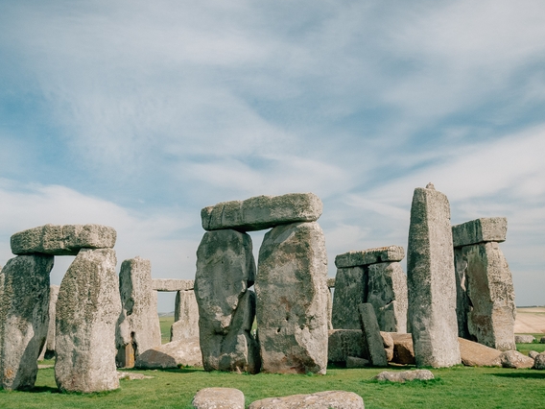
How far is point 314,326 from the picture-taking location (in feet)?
41.5

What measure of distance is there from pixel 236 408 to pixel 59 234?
494cm

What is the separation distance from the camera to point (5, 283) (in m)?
10.6

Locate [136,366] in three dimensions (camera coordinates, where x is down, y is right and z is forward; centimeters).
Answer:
(457, -382, 1561)

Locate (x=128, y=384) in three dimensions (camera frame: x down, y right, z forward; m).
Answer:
(3.59, -2.87, 11.03)

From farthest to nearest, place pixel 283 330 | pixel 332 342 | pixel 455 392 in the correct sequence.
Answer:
pixel 332 342 > pixel 283 330 > pixel 455 392

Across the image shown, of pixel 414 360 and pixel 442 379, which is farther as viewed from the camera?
pixel 414 360

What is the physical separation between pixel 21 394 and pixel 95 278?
2422 mm

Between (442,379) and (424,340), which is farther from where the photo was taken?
(424,340)

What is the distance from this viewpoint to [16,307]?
34.1 feet

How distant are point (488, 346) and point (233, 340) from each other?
8414mm

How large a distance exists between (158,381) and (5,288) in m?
3.55

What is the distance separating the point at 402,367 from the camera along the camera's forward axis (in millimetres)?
13826

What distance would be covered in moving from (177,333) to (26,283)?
42.6 ft

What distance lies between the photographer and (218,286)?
555 inches

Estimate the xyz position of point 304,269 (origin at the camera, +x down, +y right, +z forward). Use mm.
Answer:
(1525, 758, 12899)

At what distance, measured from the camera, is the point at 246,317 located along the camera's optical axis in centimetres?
1388

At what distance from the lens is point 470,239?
17.9 m

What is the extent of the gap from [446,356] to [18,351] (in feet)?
30.7

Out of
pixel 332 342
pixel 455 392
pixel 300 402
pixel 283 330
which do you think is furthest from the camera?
pixel 332 342

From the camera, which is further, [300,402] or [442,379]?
[442,379]

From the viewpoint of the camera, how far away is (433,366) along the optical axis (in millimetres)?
12822

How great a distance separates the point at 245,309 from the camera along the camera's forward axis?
45.6ft
